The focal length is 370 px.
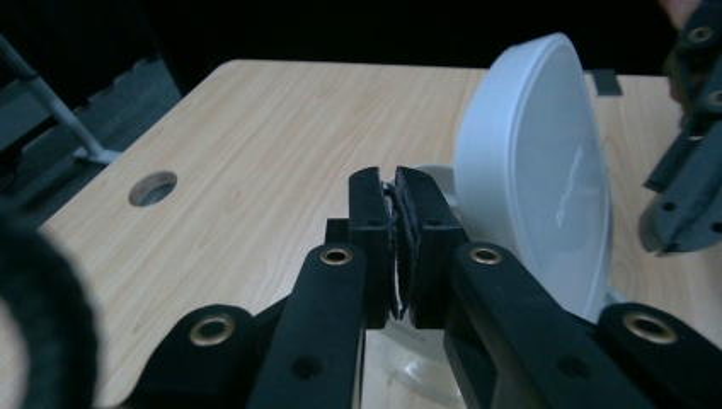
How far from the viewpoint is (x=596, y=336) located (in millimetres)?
61

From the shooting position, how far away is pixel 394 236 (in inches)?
3.74

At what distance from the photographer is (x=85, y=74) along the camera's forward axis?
1.76m

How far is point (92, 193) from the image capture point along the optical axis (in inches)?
14.89

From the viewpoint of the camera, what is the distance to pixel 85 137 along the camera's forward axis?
1.43 meters

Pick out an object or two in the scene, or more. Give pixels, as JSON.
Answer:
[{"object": "lid", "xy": [533, 179]}]

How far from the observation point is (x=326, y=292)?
0.07 meters

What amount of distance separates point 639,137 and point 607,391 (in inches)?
13.64

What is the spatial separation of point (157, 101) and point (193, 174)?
1.66 meters

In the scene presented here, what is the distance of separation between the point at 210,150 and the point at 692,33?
0.39m

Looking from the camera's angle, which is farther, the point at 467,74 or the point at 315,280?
the point at 467,74

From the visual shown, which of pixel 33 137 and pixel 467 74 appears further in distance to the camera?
pixel 33 137

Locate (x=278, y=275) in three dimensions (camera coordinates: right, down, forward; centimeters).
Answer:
(-6.2, 5.3, 27.8)

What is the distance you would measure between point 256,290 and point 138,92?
198.6cm

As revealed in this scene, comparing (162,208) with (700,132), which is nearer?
(700,132)

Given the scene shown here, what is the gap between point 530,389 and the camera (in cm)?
4.9

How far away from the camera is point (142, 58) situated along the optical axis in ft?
6.52

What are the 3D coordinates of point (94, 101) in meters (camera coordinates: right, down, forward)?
(-1.349, -0.523, 1.853)
